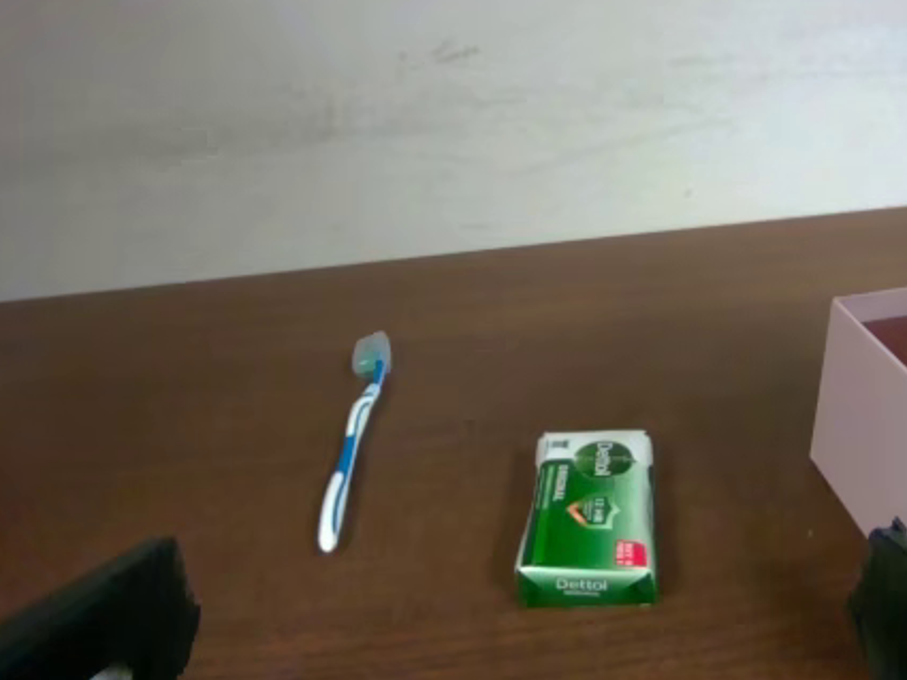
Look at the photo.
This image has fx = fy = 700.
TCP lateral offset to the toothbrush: 105 mm left.
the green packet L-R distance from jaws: 23 mm right.
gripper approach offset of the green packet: 139 mm.
